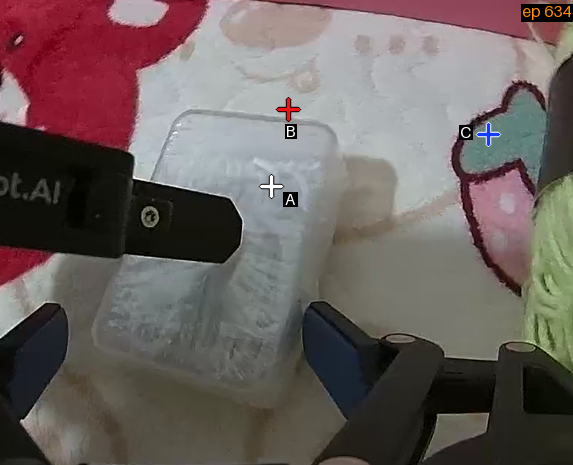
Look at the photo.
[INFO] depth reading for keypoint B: 205 millimetres
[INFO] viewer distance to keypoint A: 141 millimetres
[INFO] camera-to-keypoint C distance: 183 millimetres
